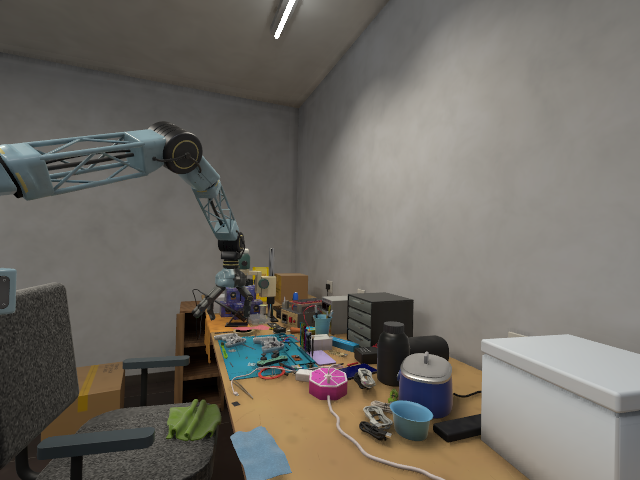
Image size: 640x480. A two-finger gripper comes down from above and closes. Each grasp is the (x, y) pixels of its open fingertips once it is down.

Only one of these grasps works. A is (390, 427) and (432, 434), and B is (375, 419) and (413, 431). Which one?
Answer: A

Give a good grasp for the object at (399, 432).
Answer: [[389, 425], [430, 438]]

